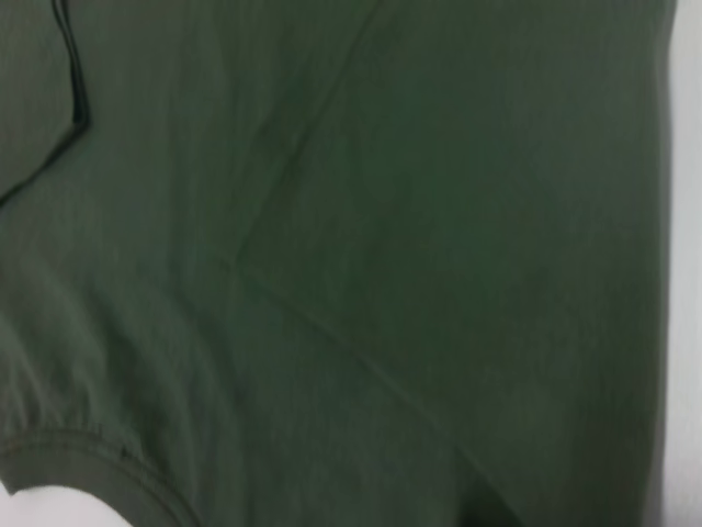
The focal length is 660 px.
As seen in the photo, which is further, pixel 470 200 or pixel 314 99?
pixel 314 99

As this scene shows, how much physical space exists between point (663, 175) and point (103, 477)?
263mm

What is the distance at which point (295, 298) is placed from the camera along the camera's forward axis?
258 mm

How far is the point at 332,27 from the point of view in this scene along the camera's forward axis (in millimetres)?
262

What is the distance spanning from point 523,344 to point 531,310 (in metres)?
0.01

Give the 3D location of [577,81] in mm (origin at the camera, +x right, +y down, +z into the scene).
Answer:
(67, -56, 204)

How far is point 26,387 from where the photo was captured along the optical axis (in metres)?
0.35

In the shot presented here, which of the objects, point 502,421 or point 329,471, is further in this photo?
point 329,471

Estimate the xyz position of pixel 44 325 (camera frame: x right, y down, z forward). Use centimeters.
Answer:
(-16.1, 3.1, 34.5)

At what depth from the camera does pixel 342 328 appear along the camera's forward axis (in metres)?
0.24

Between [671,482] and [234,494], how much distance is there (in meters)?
0.16

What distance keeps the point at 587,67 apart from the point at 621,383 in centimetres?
9.5

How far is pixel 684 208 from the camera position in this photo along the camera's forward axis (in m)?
0.19

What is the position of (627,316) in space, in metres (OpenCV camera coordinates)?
(0.077, 0.015, 0.192)

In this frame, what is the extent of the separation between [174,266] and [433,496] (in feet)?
0.50

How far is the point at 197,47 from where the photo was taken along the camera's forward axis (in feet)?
1.00

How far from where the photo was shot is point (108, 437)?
0.31 m

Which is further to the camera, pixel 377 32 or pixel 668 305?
pixel 377 32

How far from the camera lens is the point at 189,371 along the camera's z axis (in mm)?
285

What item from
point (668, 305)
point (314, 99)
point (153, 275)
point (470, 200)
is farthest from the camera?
point (153, 275)

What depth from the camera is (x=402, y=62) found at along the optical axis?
0.24 m

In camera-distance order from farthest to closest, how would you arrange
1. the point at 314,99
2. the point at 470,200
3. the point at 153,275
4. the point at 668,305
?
the point at 153,275, the point at 314,99, the point at 470,200, the point at 668,305

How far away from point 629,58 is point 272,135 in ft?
0.45
